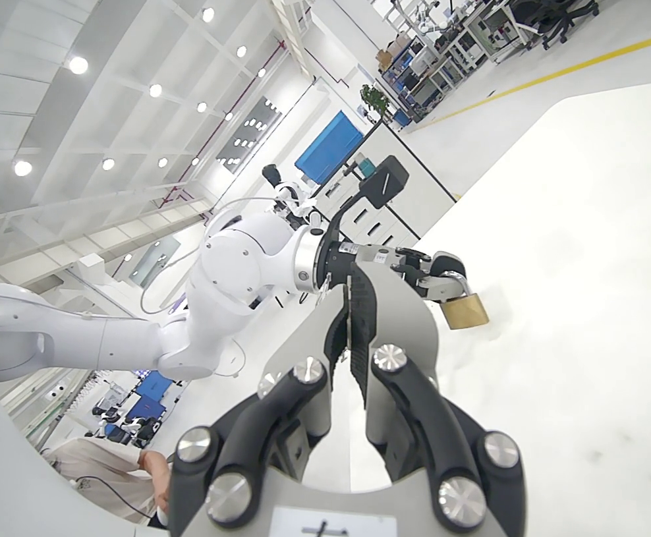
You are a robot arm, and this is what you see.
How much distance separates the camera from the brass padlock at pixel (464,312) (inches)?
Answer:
12.9 inches
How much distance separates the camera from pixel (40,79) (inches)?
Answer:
109.6 inches
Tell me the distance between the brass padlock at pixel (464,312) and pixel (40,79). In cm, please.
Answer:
410.6 centimeters
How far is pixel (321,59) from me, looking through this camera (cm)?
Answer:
543.4 centimeters
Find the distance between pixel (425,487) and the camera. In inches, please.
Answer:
2.3 inches
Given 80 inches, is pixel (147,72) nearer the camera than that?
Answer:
nope
